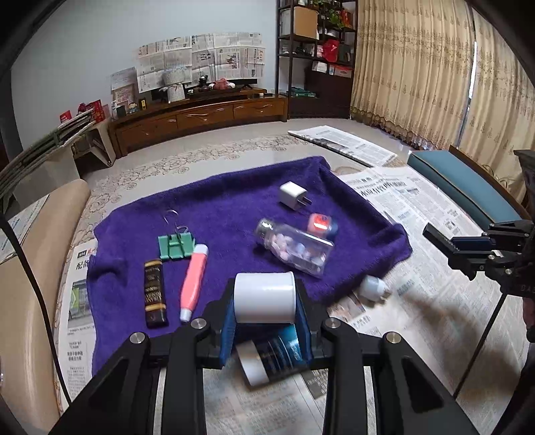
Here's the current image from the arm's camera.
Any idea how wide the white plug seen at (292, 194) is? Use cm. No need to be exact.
Around 3 centimetres
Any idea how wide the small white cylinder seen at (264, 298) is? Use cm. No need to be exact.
Around 3 centimetres
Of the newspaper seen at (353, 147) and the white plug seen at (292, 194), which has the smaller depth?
The white plug
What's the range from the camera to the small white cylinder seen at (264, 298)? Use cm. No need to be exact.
Around 10 centimetres
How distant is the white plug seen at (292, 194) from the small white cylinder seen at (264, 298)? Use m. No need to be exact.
Around 0.19 metres
